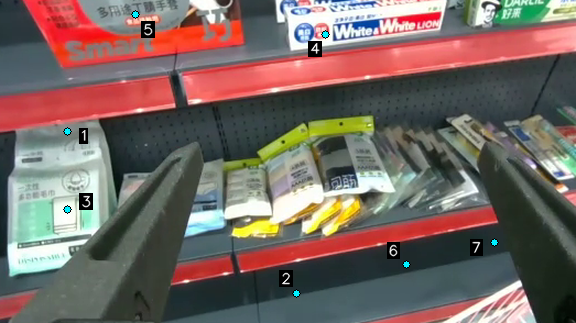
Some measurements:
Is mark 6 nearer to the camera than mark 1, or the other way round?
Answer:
mark 1
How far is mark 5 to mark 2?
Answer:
about 890 millimeters
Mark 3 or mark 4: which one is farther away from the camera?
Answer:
mark 3
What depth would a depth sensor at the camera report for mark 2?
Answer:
about 1097 millimeters
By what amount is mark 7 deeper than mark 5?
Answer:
about 659 millimeters
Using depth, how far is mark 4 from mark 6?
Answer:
about 867 millimeters
